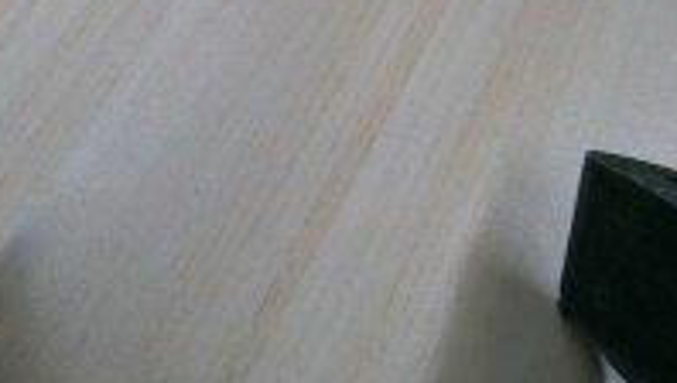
- What's the distance from my viewpoint to pixel (234, 39) (mm)?
- approximately 122 millimetres
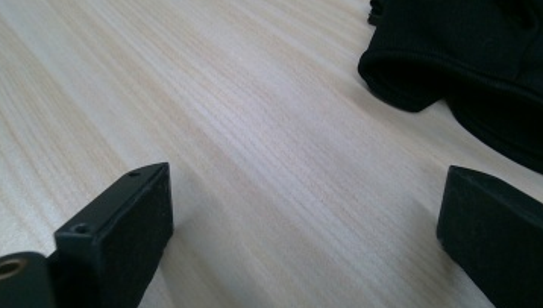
- What's the distance from my viewpoint to pixel (208, 305) (mm)?
- approximately 92 millimetres
